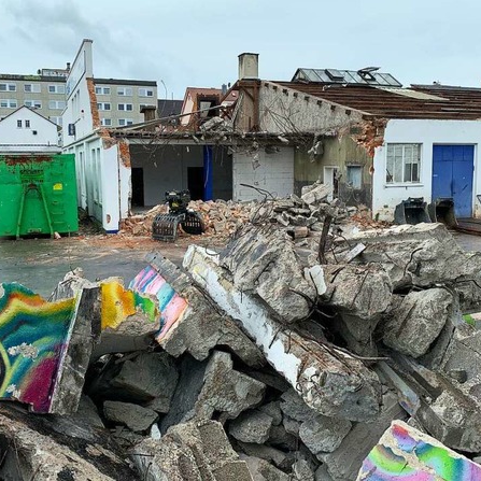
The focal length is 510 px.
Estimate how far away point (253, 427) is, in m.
3.734
